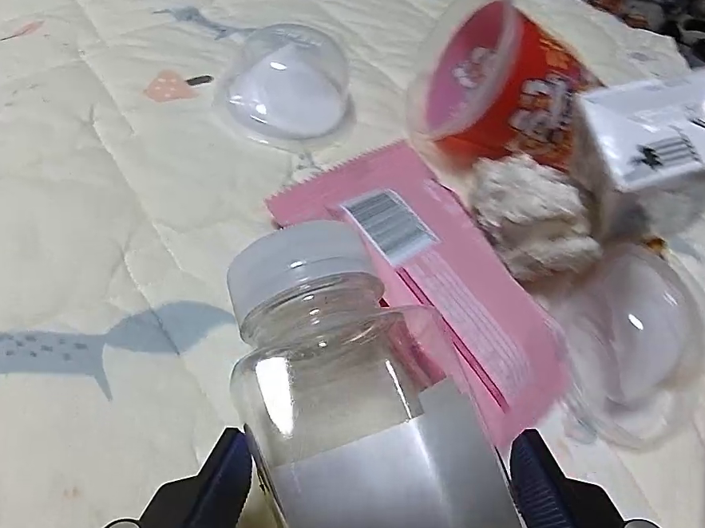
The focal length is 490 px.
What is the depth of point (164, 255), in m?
0.170
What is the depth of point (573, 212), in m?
0.177
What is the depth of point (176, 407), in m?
0.147
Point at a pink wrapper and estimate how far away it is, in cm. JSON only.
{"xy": [444, 281], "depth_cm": 16.9}
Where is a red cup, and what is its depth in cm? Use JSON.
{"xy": [492, 90], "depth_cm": 19.5}
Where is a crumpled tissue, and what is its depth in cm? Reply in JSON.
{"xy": [532, 218], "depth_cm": 18.1}
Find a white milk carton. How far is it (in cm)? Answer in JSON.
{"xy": [659, 138], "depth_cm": 14.6}
